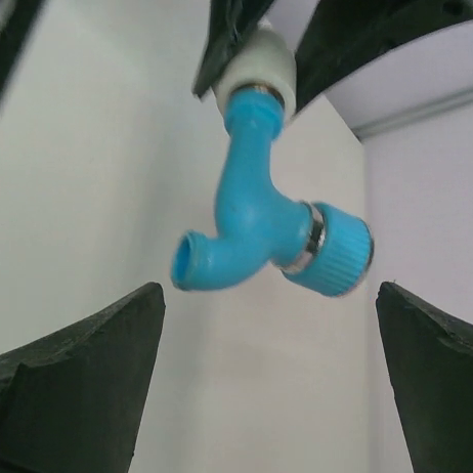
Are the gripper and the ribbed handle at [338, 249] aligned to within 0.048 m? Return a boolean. true
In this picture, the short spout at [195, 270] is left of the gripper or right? left
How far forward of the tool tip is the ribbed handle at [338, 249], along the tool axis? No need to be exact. ~0.02 m
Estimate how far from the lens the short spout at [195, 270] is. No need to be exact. ~0.14 m
